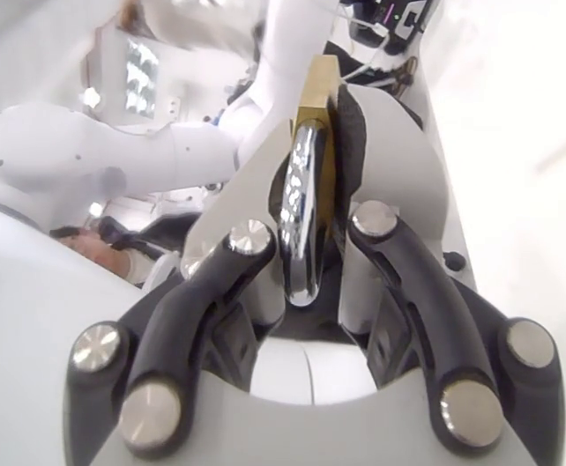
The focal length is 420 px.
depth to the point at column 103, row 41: 199.5 in.
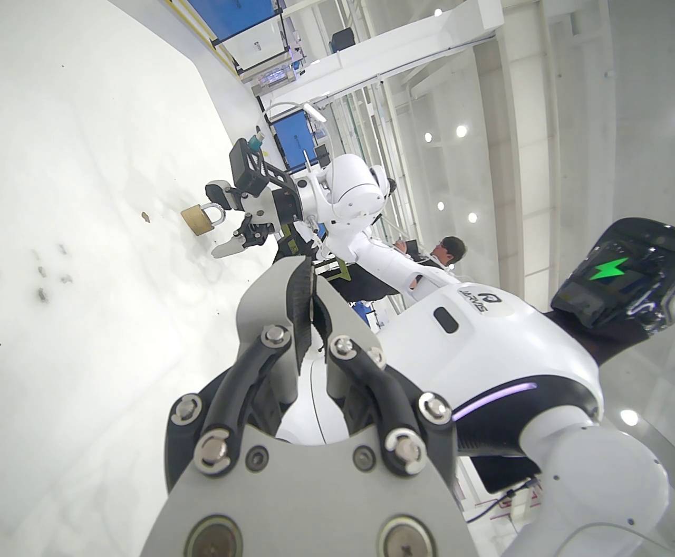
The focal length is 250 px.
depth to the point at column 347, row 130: 210.0 in.
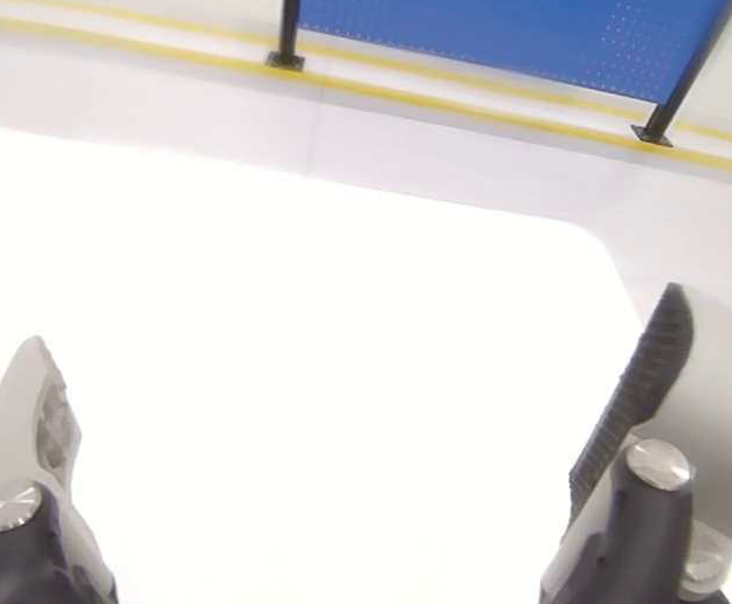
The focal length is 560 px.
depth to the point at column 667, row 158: 82.5 in.
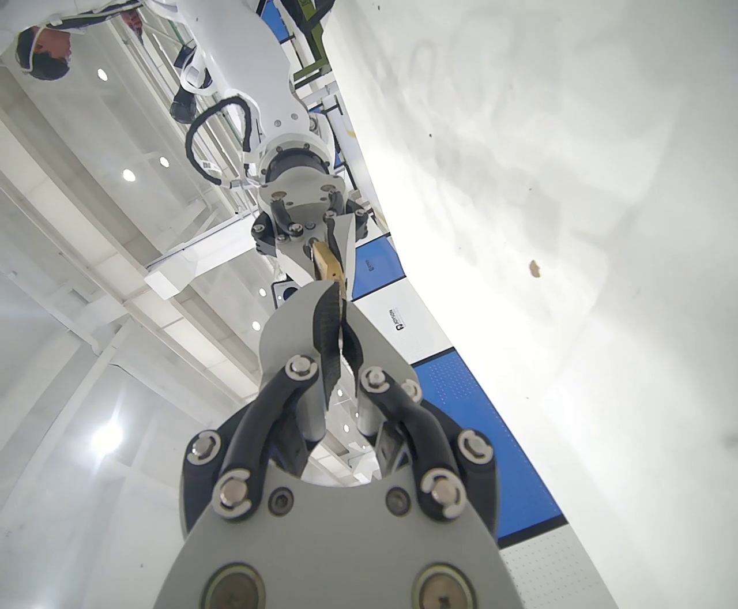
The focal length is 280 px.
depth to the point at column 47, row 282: 113.9 in.
